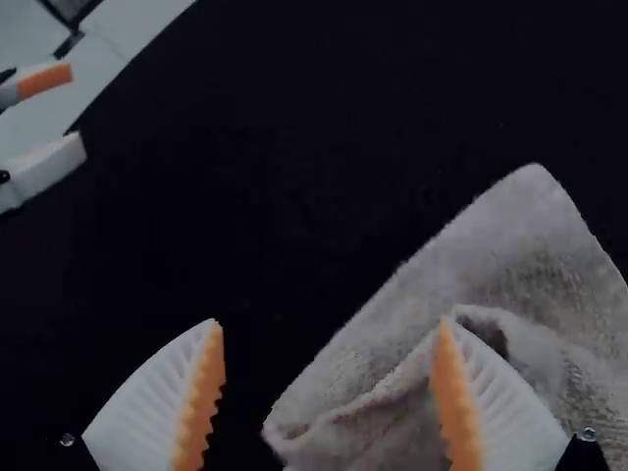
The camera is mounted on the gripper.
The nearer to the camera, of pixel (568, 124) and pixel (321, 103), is pixel (568, 124).
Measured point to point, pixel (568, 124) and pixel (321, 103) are 14.4 cm apart.
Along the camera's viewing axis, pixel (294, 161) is 29.2 cm out.
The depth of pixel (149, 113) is 37.8 cm.
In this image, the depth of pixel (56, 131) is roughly 46.1 cm.
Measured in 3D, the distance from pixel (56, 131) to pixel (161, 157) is 20.1 cm.
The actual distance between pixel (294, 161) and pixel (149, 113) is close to 15.3 cm.
